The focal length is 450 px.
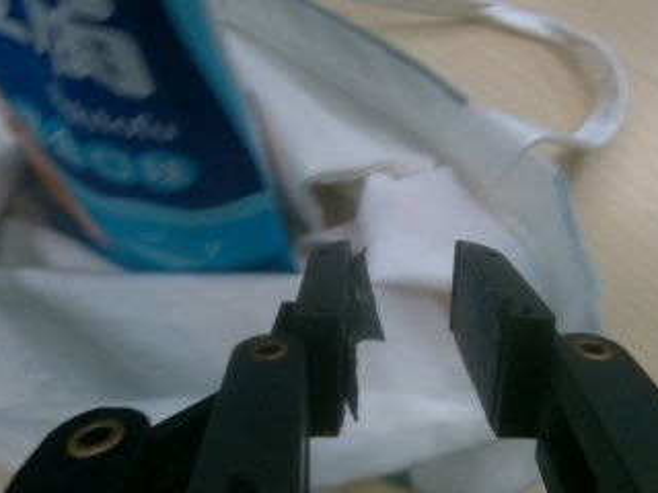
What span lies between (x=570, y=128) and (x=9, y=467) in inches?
12.89

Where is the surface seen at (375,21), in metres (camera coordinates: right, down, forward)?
(0.034, -0.166, 0.326)

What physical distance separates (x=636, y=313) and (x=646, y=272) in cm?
2.6

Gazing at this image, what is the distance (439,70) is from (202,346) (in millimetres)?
228

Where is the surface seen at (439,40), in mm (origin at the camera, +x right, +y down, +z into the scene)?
(79, -148, 313)

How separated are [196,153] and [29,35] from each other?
0.054 m

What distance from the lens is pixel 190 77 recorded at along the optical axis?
129 millimetres

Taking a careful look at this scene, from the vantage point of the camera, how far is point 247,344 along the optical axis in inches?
2.80

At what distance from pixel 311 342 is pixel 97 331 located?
6.34 inches

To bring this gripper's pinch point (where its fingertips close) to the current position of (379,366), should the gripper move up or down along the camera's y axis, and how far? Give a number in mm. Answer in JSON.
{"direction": "down", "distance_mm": 45}

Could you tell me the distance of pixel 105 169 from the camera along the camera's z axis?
164 millimetres

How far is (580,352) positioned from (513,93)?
0.851ft

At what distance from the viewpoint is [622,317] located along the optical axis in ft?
0.665

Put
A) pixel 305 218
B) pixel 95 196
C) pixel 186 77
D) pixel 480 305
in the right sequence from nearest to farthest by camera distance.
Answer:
pixel 480 305 → pixel 186 77 → pixel 95 196 → pixel 305 218

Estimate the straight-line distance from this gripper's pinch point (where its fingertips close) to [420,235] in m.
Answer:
0.106

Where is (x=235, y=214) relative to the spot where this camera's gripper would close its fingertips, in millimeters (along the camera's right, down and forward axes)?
(-53, -19, 65)

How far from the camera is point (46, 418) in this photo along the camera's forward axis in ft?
0.595

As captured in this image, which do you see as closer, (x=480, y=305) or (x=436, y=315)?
(x=480, y=305)

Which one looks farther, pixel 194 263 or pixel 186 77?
pixel 194 263

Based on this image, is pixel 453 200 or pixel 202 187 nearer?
pixel 202 187

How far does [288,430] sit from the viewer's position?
2.11 inches

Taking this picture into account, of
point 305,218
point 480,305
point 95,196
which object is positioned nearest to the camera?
point 480,305

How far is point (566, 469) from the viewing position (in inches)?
2.45

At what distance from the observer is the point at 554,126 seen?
0.873 ft

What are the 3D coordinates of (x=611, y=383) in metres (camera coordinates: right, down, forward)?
(0.039, 0.019, 0.058)

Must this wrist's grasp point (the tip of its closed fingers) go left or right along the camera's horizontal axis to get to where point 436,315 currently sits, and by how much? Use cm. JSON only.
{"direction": "right", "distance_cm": 3.2}

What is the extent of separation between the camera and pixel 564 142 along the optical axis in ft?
0.820
